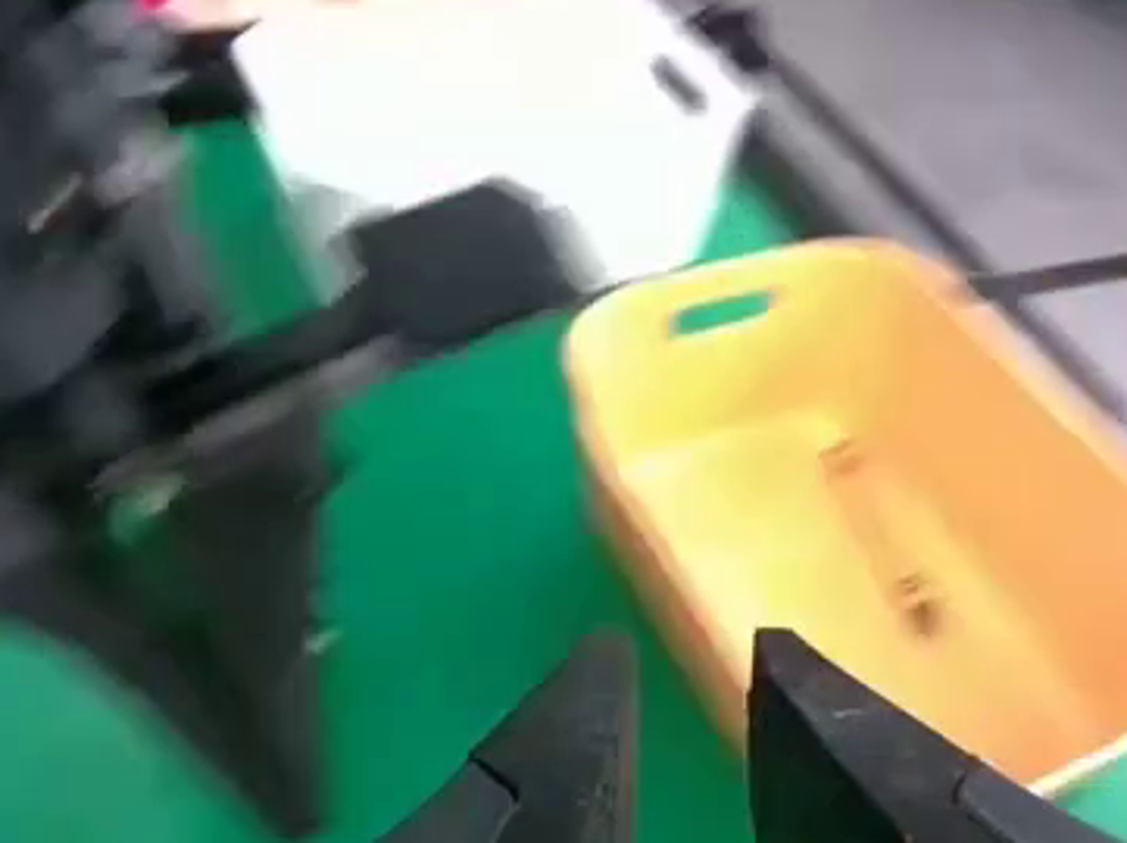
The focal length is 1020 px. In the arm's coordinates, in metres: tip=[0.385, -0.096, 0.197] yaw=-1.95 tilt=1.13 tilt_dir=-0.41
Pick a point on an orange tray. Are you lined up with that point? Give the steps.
Orange tray: at (931, 554)
Where the gripper would land, going straight down: below the image
Gap right in the image ≈ 0.124 m
Gap up in the image ≈ 0.196 m
Image right, in the arm's axes = (cos(yaw), sin(yaw)) = (cos(-1.95), sin(-1.95)) = (-0.370, -0.929)
Image up, in the arm's axes = (-sin(yaw), cos(yaw)) = (0.929, -0.370)
Move = gap right * image right + gap up * image up = 0.124 * (-0.370, -0.929) + 0.196 * (0.929, -0.370) = (0.136, -0.188) m
New position = tip + move = (0.385, -0.096) + (0.136, -0.188) = (0.521, -0.284) m
Distance to move = sqrt(0.136^2 + (-0.188)^2) = 0.232 m
Lined up (within 0.02 m)? 0.232 >= 0.02, so no
